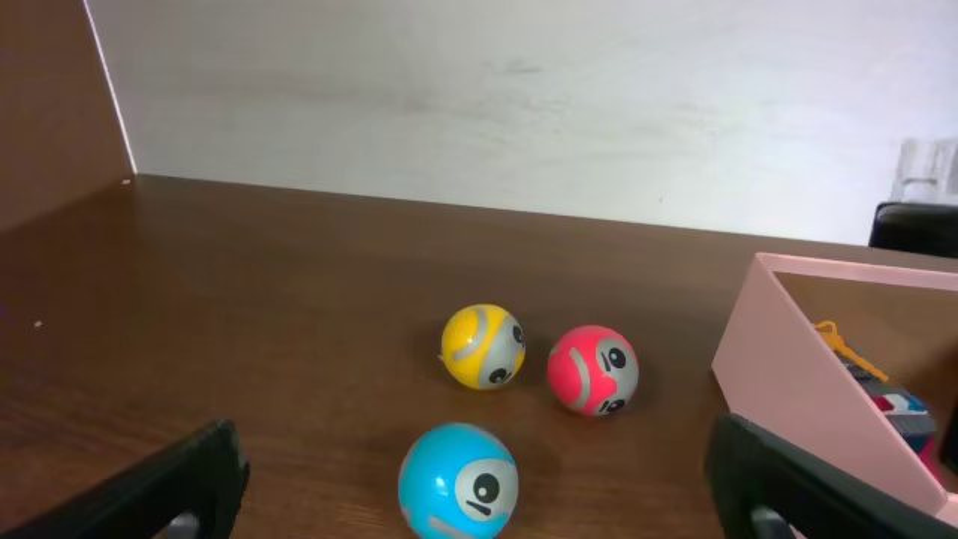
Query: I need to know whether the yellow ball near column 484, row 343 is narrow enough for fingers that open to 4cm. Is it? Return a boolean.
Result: False
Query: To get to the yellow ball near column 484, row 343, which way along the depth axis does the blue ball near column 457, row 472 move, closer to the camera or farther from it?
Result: Farther.
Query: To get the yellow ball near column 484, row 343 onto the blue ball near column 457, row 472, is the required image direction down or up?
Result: Down.
